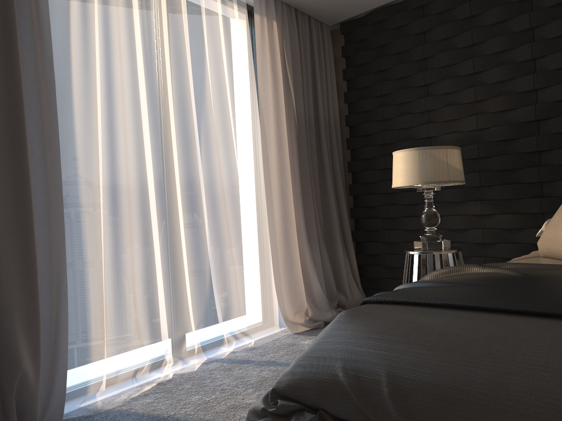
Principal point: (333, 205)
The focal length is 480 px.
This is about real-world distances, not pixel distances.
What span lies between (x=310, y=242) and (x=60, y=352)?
185 centimetres

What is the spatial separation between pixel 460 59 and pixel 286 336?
234 centimetres

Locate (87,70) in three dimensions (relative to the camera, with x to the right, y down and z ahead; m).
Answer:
(-1.21, -0.67, 2.37)

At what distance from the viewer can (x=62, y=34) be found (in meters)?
2.28

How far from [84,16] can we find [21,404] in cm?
178

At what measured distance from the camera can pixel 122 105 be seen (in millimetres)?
2518

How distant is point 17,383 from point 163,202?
1169 millimetres

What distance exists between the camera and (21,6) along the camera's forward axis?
2100 mm

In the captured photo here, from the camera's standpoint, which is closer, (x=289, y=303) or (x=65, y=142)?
(x=65, y=142)

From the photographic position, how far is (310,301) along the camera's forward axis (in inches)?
145

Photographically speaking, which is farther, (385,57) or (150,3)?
(385,57)

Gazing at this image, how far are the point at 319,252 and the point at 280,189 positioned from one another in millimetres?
599

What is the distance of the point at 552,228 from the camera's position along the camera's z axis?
2089 mm

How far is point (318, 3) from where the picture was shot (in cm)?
375

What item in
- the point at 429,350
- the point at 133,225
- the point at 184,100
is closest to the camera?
the point at 429,350

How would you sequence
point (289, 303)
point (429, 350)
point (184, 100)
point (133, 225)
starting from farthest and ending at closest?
1. point (289, 303)
2. point (184, 100)
3. point (133, 225)
4. point (429, 350)

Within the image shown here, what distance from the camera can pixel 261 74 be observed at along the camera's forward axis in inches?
136

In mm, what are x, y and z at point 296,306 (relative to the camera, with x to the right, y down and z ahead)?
(-284, 753, 3593)

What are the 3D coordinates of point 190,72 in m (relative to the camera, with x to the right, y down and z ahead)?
(-0.86, -0.80, 2.89)

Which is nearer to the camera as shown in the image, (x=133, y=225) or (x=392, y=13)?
(x=133, y=225)

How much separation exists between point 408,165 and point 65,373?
6.79 ft

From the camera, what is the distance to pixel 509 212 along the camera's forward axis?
10.7ft

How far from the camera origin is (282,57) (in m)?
3.64
